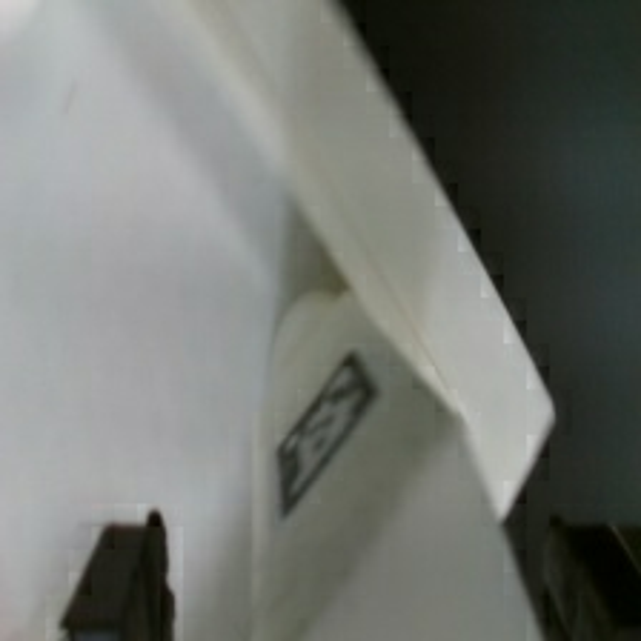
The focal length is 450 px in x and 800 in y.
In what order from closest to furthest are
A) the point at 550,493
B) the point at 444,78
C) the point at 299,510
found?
1. the point at 299,510
2. the point at 444,78
3. the point at 550,493

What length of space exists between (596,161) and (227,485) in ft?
0.46

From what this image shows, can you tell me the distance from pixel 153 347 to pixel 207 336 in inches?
0.63

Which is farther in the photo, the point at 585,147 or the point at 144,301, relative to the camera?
the point at 585,147

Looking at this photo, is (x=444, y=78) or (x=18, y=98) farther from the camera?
(x=444, y=78)

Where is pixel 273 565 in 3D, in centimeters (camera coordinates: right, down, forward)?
(-0.9, 2.3, 7.4)

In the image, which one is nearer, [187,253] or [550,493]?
[187,253]

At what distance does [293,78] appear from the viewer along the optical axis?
0.11 m

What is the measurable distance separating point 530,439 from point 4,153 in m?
0.16

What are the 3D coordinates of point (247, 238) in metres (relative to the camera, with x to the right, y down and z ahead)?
(-0.024, -0.013, 0.138)

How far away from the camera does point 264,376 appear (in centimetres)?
14.3

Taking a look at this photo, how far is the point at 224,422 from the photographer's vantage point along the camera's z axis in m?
0.14

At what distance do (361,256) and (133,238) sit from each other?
0.221ft

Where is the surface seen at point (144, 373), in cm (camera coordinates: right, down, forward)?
(-5.4, 1.0, 13.7)

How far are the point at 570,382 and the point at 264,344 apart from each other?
4.33 inches

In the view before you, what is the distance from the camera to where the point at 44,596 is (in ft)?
0.45

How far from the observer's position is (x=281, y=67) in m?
0.11

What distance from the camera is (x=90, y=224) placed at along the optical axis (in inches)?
5.14

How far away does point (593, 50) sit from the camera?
0.15 metres

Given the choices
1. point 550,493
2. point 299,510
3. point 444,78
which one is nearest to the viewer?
point 299,510

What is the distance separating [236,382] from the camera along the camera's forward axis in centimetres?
14.2

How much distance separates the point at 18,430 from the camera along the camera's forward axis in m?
0.13

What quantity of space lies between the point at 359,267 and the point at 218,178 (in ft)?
0.15
